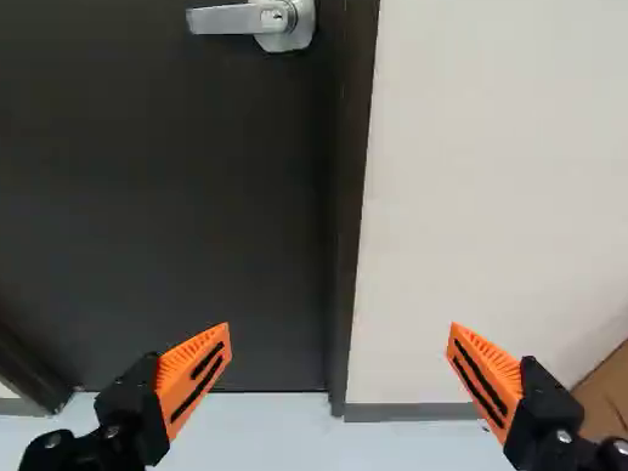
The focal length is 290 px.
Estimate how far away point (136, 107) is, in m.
0.425
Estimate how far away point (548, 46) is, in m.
0.326
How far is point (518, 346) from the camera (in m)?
0.693
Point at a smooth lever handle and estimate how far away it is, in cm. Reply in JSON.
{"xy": [279, 11], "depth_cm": 30.4}
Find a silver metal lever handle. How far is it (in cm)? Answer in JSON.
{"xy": [253, 17], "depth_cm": 30.9}
